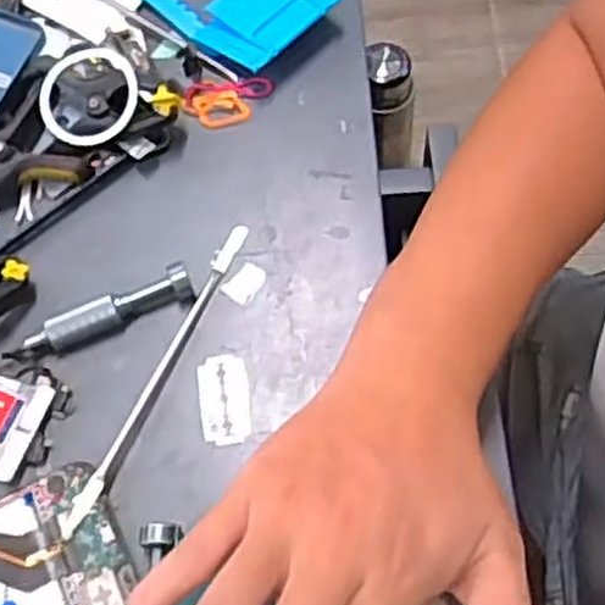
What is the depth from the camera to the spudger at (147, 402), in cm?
42.4
